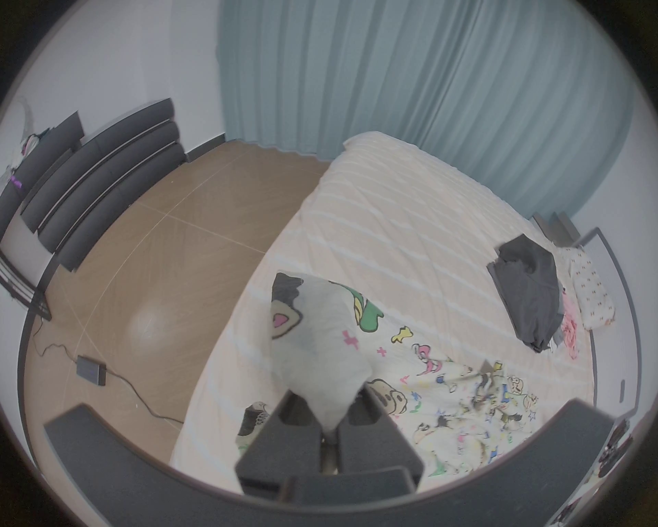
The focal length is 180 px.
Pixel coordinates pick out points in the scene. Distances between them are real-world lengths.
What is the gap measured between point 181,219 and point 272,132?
1.055m

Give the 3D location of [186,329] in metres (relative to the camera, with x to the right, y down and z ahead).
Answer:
(-0.547, 0.252, 0.548)

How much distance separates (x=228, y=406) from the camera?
0.539 feet

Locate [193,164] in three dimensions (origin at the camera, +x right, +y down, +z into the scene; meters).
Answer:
(-1.089, -0.798, 1.108)

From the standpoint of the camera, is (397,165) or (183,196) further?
(183,196)

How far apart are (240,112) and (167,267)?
1.400 metres

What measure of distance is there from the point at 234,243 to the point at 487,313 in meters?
0.966

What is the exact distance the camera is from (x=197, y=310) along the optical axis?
0.596 m

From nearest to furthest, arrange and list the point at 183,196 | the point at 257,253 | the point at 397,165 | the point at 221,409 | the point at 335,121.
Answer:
1. the point at 221,409
2. the point at 397,165
3. the point at 257,253
4. the point at 183,196
5. the point at 335,121

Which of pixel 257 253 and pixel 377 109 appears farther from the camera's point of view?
pixel 377 109

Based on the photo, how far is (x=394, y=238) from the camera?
375 mm

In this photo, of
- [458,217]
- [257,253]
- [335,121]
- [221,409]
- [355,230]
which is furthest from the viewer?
[335,121]

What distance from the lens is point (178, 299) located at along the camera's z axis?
23.43 inches

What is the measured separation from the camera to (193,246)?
739mm

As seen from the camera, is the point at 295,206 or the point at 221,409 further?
the point at 295,206

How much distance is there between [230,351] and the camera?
0.680 feet

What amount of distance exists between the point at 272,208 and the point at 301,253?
76.9 cm

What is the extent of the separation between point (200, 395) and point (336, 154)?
5.188 feet

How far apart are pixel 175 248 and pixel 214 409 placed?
0.868m

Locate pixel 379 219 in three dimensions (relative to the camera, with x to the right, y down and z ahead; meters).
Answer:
(0.119, -0.104, 0.401)

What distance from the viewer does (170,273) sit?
0.643 m

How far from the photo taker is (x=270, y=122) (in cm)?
119.8

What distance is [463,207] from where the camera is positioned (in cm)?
54.3
